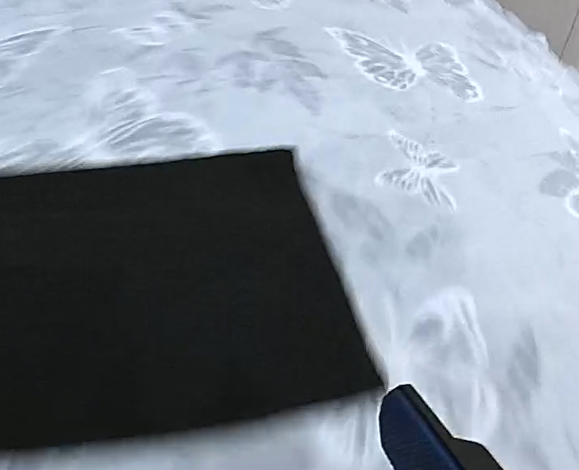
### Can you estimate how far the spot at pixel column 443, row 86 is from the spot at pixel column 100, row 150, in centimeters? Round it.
Roughly 28 cm in a straight line.

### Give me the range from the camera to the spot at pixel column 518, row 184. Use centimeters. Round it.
Approximately 33 cm.

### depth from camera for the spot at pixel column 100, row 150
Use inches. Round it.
I'd estimate 11 in.

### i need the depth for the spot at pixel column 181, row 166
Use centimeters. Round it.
Somewhere near 28 cm.

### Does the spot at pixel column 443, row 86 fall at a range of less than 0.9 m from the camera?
yes

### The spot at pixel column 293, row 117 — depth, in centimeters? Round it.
33 cm.

